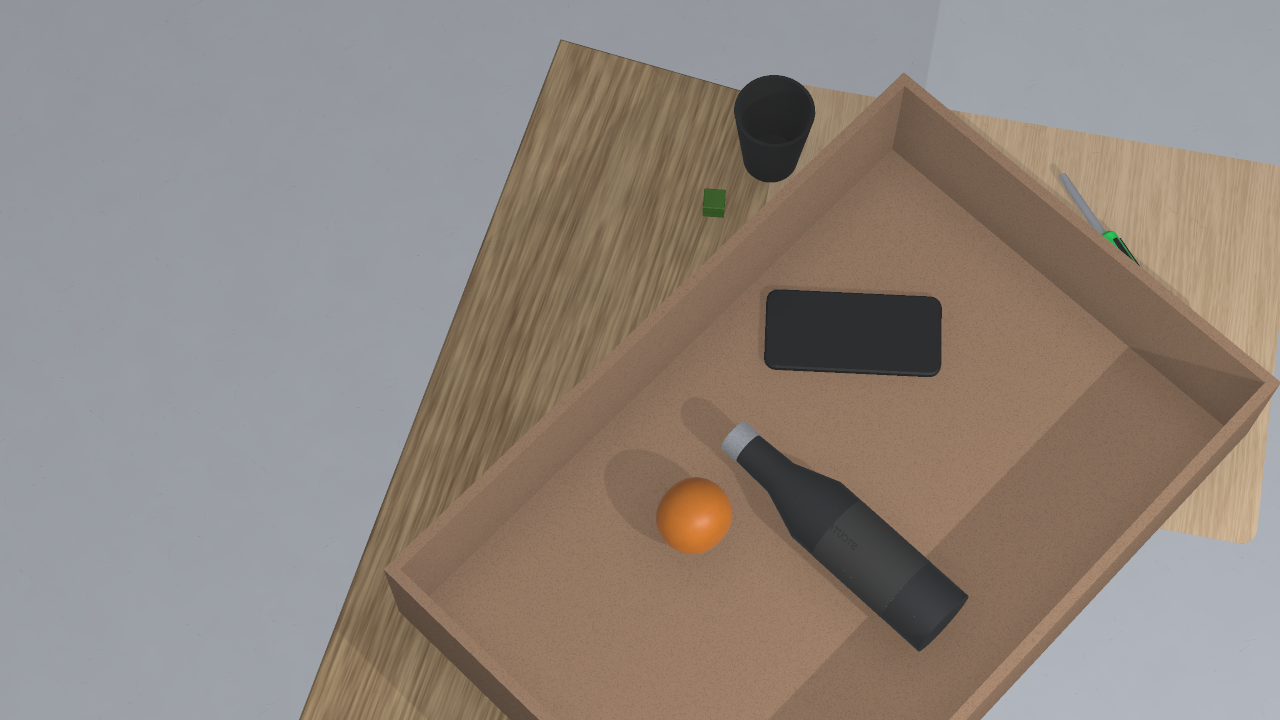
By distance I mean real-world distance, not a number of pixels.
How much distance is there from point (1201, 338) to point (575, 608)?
1.804ft

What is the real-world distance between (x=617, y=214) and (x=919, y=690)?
490mm

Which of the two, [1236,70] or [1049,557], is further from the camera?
[1236,70]

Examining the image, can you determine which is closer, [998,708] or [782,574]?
[782,574]

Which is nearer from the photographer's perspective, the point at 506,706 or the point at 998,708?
the point at 506,706

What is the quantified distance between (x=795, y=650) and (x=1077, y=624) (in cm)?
86.7

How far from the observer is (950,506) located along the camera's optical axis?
199.6 cm

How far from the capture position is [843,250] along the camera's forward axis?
6.831ft

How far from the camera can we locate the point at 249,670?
2721 mm

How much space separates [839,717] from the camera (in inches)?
76.03

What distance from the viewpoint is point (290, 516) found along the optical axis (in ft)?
9.148

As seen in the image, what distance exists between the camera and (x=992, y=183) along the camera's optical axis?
2018 mm

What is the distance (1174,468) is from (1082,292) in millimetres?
166

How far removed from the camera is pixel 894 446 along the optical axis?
2016 millimetres

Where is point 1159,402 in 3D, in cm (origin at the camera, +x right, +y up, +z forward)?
(43.7, -3.6, 202.8)

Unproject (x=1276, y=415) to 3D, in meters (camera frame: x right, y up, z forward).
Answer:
(0.745, -0.065, 2.824)

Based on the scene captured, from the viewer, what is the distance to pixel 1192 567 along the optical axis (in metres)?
2.757
